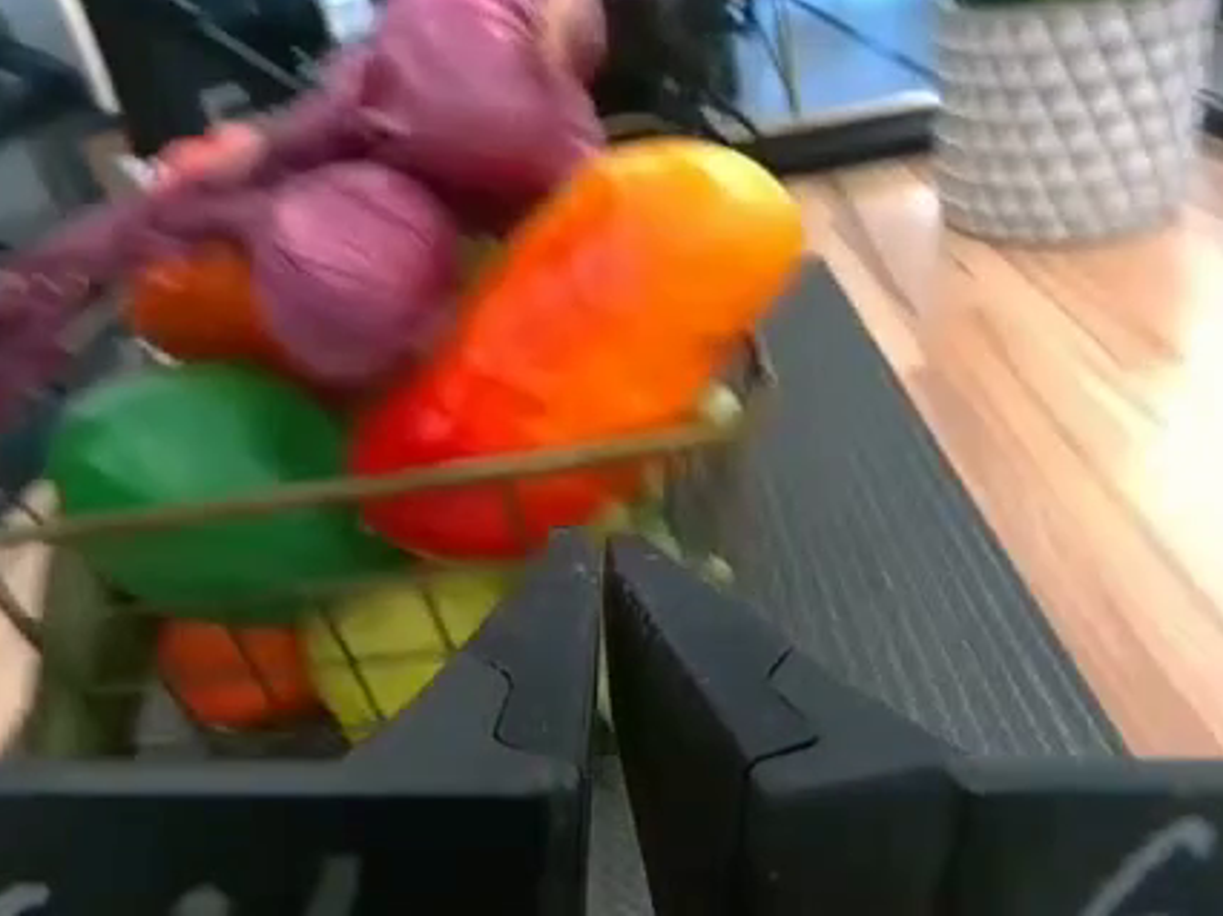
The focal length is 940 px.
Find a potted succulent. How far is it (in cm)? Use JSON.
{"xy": [1078, 15], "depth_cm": 45.3}
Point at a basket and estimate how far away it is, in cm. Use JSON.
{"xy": [268, 690], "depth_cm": 29.0}
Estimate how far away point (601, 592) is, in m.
0.09
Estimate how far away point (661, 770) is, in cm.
7.9
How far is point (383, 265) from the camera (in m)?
0.20
